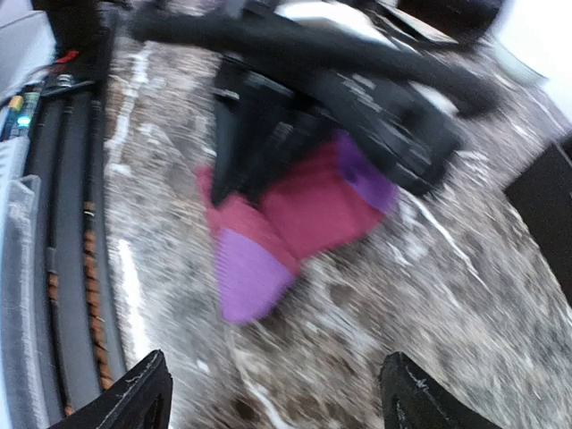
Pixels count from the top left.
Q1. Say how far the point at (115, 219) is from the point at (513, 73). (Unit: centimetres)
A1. roughly 56.7 centimetres

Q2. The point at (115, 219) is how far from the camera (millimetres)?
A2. The camera is 180 millimetres from the point at (115, 219).

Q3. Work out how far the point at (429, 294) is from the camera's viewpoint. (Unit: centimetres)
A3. Maybe 18.1 centimetres.

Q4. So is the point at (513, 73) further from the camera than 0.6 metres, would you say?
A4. no

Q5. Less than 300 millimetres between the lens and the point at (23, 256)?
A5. yes

